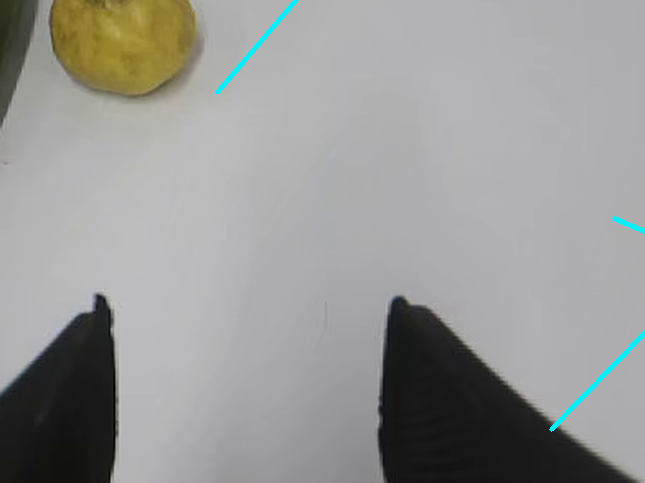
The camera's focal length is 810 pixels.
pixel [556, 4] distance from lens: 49.0 cm
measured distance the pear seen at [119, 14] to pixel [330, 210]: 13.9 cm
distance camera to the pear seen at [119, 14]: 37.4 cm
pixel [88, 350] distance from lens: 10.1 cm
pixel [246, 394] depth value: 34.6 cm
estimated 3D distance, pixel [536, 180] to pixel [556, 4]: 13.4 cm
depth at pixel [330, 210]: 39.8 cm
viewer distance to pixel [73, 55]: 38.7 cm
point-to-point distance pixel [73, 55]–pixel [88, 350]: 31.9 cm
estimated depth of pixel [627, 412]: 36.2 cm
